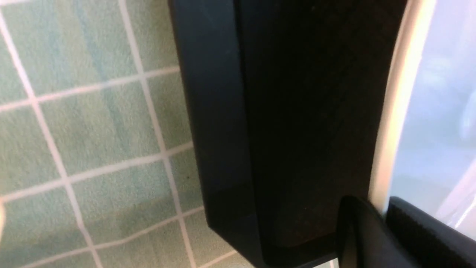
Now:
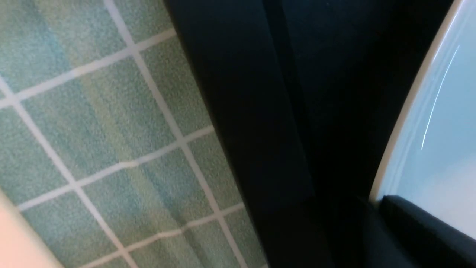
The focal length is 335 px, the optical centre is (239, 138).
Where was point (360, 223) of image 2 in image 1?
on the gripper
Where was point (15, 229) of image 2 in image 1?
out of view
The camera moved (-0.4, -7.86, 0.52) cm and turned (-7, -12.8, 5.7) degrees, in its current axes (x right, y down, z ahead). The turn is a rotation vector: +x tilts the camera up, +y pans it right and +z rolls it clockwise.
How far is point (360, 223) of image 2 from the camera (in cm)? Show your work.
In image 1: it moves with the camera, so can't triangulate
Depth by eye ≈ 9.7 cm
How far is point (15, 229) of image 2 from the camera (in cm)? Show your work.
In image 1: out of view, so can't triangulate
Depth by eye ≈ 13.6 cm
